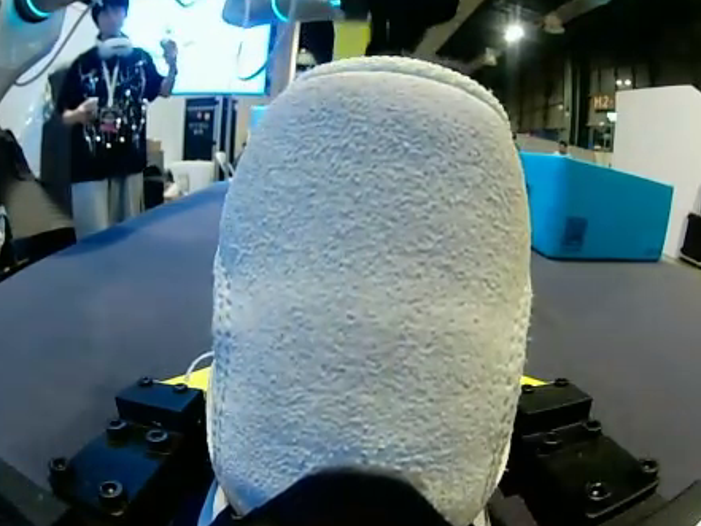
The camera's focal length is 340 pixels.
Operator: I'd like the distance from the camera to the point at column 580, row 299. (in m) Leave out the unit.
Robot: 0.278
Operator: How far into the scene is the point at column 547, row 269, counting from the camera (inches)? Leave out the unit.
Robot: 14.2
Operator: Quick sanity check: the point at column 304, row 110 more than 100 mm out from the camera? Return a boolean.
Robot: false
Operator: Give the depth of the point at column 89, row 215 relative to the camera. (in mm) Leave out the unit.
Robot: 1074
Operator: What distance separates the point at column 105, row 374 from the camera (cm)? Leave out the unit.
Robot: 14.3
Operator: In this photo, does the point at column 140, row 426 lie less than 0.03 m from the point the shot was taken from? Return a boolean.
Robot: false
